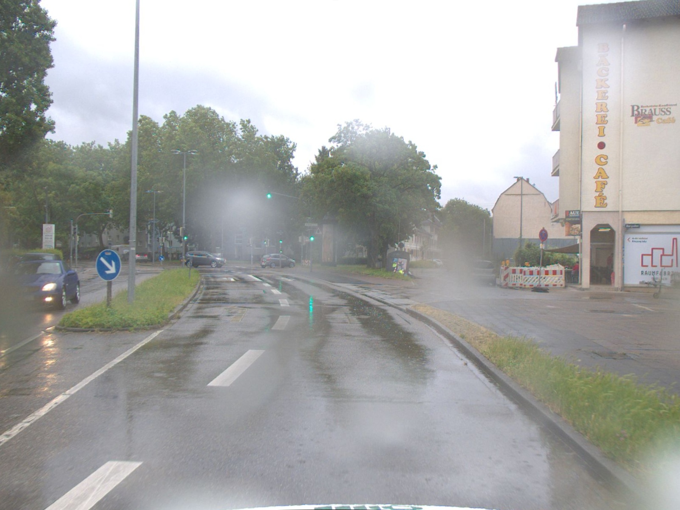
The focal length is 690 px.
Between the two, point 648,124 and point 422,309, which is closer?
point 422,309

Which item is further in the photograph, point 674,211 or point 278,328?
point 674,211

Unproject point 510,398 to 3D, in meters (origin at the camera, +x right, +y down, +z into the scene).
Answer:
(1.83, 1.47, 7.41)

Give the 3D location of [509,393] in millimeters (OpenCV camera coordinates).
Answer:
(1926, 1499, 7839)

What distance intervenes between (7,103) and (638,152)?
29.8 meters

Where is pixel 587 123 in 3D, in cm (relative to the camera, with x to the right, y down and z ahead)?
(1206, -611, 3359)

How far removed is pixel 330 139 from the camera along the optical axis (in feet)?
171

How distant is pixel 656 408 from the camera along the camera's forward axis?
19.0 feet

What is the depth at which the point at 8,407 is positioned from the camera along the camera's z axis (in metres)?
6.47

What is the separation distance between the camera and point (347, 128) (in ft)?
169

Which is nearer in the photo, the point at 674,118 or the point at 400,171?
the point at 674,118

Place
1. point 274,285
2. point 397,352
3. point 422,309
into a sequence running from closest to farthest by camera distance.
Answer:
point 397,352 < point 422,309 < point 274,285

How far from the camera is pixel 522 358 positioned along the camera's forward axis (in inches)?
360

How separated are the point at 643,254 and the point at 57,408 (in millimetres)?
31459

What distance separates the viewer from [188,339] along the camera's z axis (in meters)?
11.6

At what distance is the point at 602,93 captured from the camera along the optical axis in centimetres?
3338

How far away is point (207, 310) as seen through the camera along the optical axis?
57.2 feet

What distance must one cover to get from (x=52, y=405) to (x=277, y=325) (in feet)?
24.7

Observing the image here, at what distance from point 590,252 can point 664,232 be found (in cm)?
461

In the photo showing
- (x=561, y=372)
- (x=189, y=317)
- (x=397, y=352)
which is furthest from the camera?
(x=189, y=317)

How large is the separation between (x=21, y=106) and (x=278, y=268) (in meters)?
28.0

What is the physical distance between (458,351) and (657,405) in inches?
203

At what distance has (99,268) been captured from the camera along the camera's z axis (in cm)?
1349
